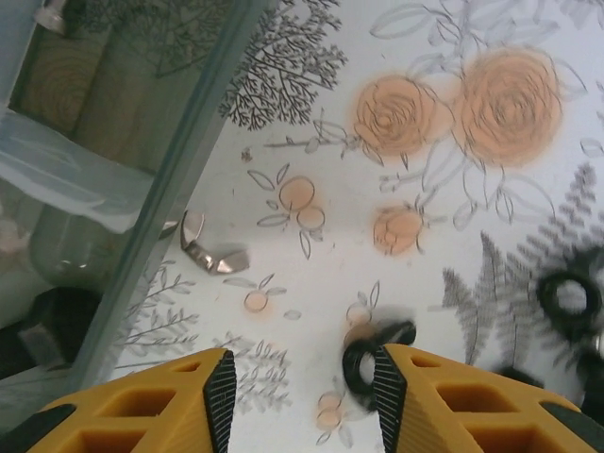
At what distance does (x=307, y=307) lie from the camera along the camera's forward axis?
0.139m

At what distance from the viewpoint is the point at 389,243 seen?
5.39 inches

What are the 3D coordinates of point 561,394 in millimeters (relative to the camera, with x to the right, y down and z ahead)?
(111, 71, 156)

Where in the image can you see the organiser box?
[180,189]

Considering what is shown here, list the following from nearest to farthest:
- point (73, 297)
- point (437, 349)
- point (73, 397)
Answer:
1. point (73, 397)
2. point (73, 297)
3. point (437, 349)

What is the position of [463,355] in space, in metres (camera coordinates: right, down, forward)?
(0.067, 0.052, 0.149)

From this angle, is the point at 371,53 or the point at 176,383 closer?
the point at 176,383

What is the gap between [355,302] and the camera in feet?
0.461

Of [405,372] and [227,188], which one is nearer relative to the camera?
[405,372]

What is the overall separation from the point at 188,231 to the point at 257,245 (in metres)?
0.025

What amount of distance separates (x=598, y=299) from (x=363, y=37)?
4.81 inches

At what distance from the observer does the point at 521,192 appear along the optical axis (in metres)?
0.137

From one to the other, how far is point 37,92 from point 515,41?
6.26 inches

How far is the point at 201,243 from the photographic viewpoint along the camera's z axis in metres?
0.132

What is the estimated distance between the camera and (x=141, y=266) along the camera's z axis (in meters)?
0.086

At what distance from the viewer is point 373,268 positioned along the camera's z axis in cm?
13.8

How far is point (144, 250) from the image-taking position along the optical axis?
86 millimetres

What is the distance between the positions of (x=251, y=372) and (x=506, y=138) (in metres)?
0.128
